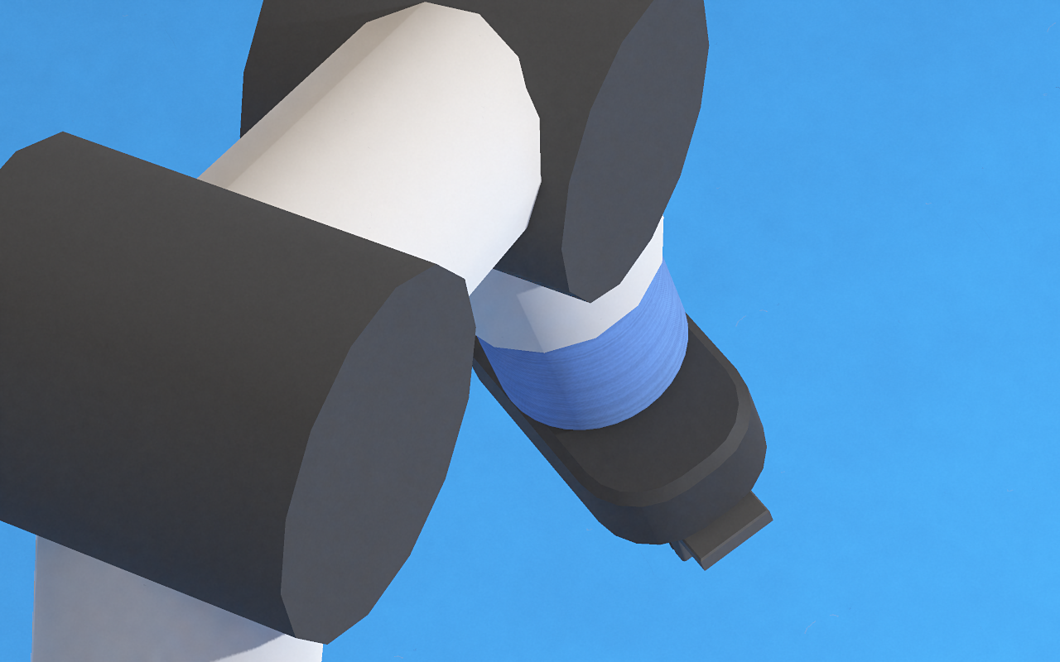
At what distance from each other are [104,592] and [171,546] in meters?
0.031

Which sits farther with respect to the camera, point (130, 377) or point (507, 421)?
point (507, 421)

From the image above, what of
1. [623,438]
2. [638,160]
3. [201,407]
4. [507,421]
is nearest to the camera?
[201,407]

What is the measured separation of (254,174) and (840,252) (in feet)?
2.425

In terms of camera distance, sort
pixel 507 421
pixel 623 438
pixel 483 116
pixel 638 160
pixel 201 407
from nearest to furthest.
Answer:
pixel 201 407 → pixel 483 116 → pixel 638 160 → pixel 623 438 → pixel 507 421

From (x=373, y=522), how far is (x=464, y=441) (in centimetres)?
67.6

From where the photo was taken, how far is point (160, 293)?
682mm

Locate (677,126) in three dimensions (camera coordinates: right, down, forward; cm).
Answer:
(3.4, -4.8, 86.8)

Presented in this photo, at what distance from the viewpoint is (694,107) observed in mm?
875

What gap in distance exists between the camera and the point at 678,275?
56.93 inches

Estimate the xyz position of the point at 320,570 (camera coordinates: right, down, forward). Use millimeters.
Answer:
(-39, 44, 692)

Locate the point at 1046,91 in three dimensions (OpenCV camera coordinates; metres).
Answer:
(0.210, -0.097, 1.521)

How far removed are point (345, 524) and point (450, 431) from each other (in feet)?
0.140

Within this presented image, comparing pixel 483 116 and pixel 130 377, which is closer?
pixel 130 377

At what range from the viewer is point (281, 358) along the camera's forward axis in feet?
2.204

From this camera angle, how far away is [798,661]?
1308mm

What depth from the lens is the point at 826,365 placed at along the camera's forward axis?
1411mm

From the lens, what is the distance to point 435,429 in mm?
723

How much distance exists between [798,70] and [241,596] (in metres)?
0.873

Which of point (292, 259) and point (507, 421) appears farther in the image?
point (507, 421)

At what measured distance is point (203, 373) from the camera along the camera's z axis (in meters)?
0.674

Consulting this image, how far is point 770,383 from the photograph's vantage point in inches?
55.30

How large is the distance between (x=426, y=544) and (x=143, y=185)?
655mm
